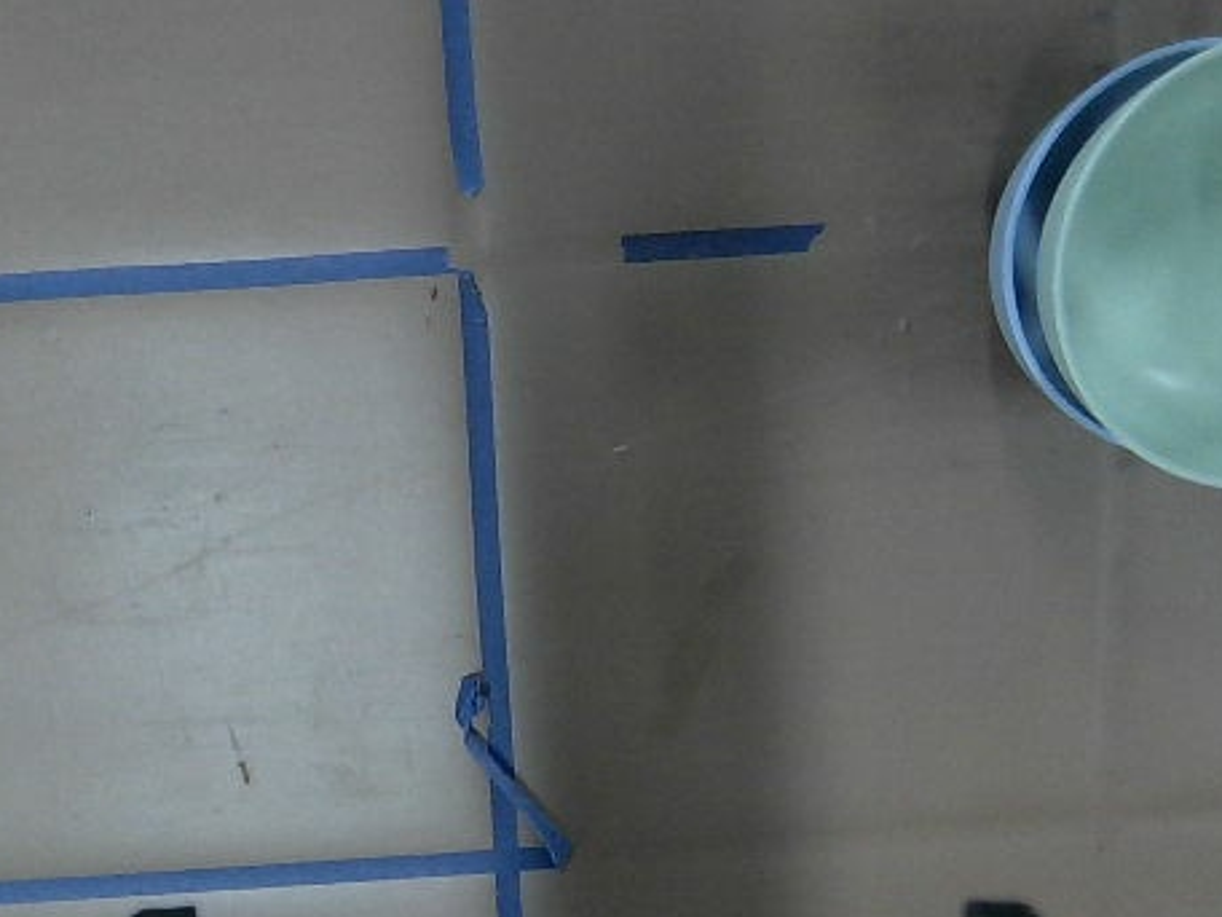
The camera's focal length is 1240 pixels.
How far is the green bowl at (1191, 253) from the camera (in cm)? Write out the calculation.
Physical size ≈ 13.7 cm
Opposite edges: (1189, 60), (1189, 478)
Size in pixels = 478 - 60 = 418 px
Distance = focal length · physical size / size in pixels = 1240 · 13.7 / 418 = 40.6 cm
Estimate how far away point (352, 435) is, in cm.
46.7
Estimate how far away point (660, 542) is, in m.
0.477
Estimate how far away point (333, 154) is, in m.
0.449
